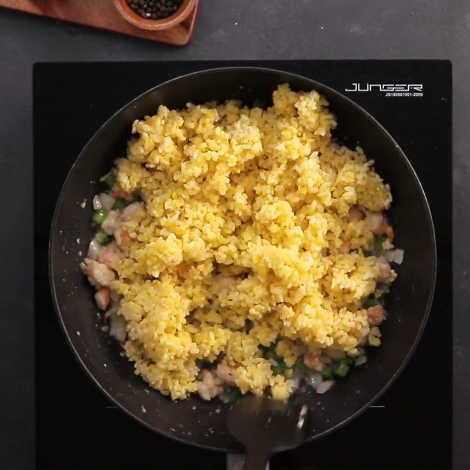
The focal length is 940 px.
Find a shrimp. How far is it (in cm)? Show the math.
Pixel: (97, 272)
Opposite edges: (80, 262), (110, 282)
Size in pixels = √((110 - 80)² + (282 - 262)²) = 36 px
True size ≈ 2.6 cm
Depth = focal length · true size / size in pixels = 940 · 2.6 / 36 = 67.9 cm
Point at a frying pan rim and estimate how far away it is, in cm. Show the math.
Pixel: (315, 86)
Opposite edges: (50, 280), (429, 212)
Size in pixels = √((429 - 50)² + (280 - 212)²) = 385 px
True size ≈ 27.3 cm
Depth = focal length · true size / size in pixels = 940 · 27.3 / 385 = 66.7 cm
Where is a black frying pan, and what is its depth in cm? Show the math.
Pixel: (196, 410)
Opposite edges: (52, 275), (434, 249)
Size in pixels = √((434 - 52)² + (275 - 249)²) = 383 px
True size ≈ 28.2 cm
Depth = focal length · true size / size in pixels = 940 · 28.2 / 383 = 69.2 cm
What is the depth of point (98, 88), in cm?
72.4
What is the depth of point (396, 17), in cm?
76.9
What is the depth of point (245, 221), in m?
0.70
